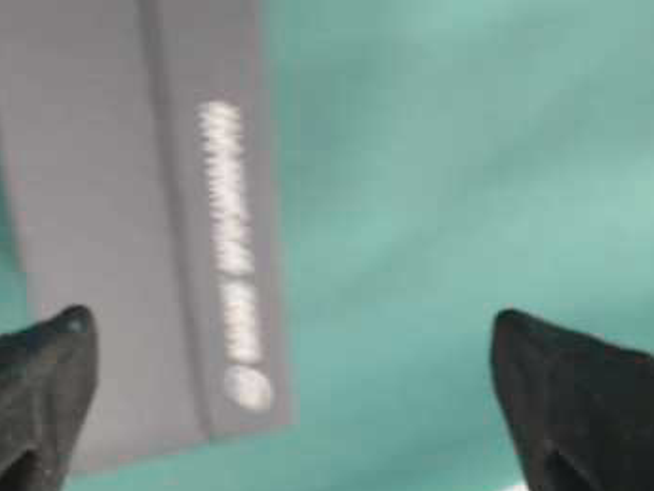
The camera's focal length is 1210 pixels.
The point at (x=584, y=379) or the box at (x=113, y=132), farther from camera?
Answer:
box at (x=113, y=132)
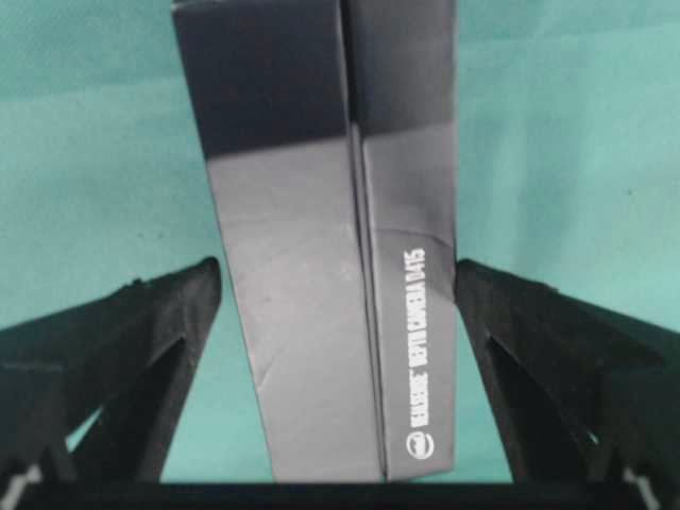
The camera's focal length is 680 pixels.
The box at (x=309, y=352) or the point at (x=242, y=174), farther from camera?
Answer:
box at (x=309, y=352)
